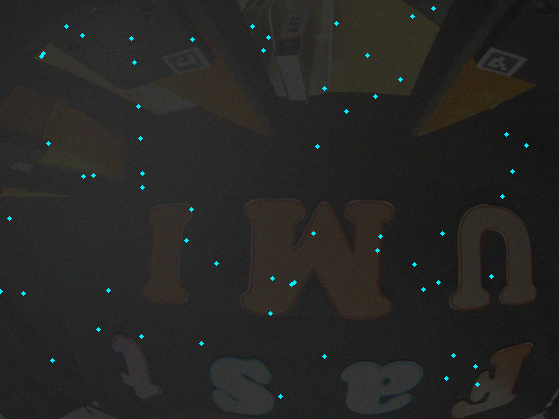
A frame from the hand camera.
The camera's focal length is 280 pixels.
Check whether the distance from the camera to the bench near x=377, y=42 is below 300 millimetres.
no
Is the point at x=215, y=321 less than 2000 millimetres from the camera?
yes
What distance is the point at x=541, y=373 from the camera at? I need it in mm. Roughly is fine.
419
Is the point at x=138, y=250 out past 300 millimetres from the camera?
yes
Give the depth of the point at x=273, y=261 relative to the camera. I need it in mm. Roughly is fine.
671
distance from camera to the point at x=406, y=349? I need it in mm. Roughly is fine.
559
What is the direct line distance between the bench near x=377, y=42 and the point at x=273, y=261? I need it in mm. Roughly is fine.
662
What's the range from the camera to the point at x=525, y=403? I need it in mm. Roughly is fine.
399
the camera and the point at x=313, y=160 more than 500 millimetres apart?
yes
